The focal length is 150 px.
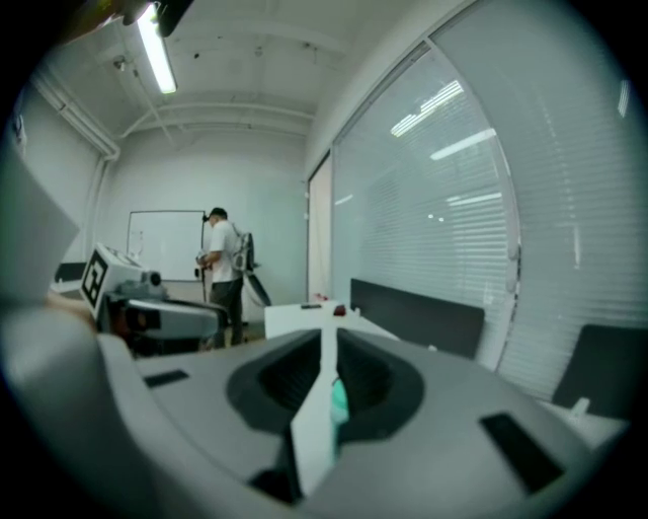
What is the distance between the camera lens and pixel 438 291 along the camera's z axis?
53.2 centimetres

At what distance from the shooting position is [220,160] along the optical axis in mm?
2016

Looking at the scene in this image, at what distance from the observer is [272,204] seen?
219.1cm

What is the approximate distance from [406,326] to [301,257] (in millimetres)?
1912

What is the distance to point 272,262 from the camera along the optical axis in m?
2.196

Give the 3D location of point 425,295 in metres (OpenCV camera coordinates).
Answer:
(0.409, 0.168, 0.556)

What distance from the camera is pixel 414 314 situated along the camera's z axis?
1.958ft

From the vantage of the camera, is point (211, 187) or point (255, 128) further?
point (255, 128)

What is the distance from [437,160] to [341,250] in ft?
3.080

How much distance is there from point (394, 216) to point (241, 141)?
2961 millimetres

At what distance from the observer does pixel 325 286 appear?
107.87 inches

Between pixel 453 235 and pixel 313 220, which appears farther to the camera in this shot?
pixel 313 220

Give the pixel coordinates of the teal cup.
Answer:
(336, 401)

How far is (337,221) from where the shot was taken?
1.369 meters

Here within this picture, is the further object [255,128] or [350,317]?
[255,128]

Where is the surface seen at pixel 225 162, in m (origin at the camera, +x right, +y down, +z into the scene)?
(-1.709, -1.550, 2.053)

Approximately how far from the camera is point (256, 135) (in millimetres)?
2237

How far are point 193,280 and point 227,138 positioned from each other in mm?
2486
